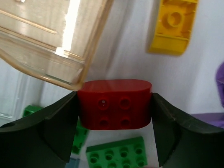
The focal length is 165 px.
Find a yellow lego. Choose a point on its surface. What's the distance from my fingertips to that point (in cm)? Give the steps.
Where the fingertips would meet: at (115, 96), depth ~ 14.9 cm
Yellow lego: at (173, 18), depth ~ 13.9 cm
Ahead = object depth - fingertip depth = 13.9 - 14.9 = -1.0 cm
Right of the fingertips ~ 5.0 cm
Down from the fingertips ~ -6.7 cm
Total distance = sqrt(ahead**2 + right**2 + down**2) = sqrt((-1.0)**2 + 5.0**2 + (-6.7)**2) = 8.4 cm
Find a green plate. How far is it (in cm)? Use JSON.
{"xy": [116, 155], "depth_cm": 17.5}
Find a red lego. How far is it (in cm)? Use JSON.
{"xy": [114, 104], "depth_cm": 12.0}
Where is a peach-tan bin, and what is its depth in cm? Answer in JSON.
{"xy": [45, 30], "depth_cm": 14.9}
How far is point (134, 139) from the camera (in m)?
0.179
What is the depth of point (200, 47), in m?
0.165
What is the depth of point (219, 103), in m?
0.181
